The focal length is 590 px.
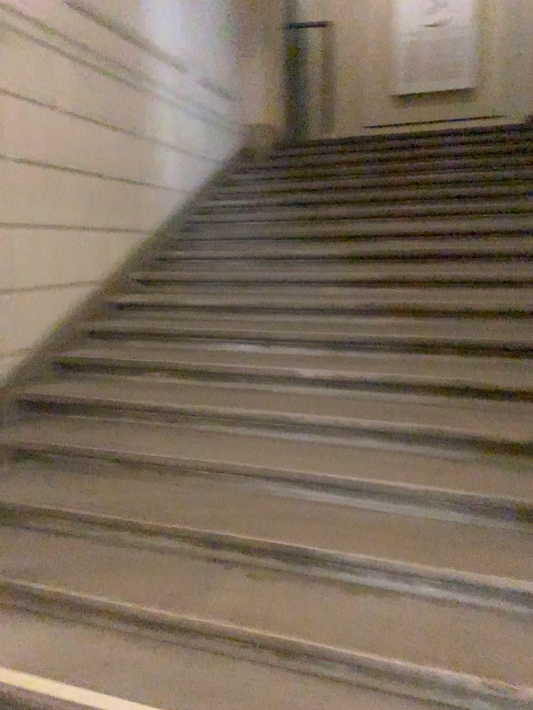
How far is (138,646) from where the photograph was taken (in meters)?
1.96

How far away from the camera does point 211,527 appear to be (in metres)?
2.26

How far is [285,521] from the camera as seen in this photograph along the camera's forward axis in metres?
2.25

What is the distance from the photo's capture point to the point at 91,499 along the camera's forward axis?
2467 mm

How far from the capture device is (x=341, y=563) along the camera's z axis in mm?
2070

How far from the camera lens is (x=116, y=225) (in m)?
4.14

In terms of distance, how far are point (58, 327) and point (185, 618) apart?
2.14 meters

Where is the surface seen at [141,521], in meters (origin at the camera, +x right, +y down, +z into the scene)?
(-0.50, 0.66, 2.34)

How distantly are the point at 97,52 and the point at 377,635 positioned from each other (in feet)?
12.4

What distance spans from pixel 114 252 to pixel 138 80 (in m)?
1.35

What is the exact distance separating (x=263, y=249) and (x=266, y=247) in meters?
0.04

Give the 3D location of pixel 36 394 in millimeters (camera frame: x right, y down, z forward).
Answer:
(-1160, 205, 2980)

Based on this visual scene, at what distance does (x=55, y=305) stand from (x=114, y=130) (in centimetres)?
137

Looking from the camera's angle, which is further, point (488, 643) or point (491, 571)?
point (491, 571)

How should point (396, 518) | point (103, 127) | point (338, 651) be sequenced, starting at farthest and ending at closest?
point (103, 127)
point (396, 518)
point (338, 651)

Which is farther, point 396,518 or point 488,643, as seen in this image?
point 396,518

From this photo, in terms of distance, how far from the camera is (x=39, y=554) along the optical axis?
7.49 ft

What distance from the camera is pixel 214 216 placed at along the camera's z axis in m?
4.91

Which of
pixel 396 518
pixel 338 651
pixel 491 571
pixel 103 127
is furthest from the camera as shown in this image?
pixel 103 127

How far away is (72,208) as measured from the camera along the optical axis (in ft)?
12.0

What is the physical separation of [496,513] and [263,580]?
35.1 inches

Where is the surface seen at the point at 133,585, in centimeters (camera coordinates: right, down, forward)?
(-47, 82, 209)

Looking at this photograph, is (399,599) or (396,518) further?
(396,518)
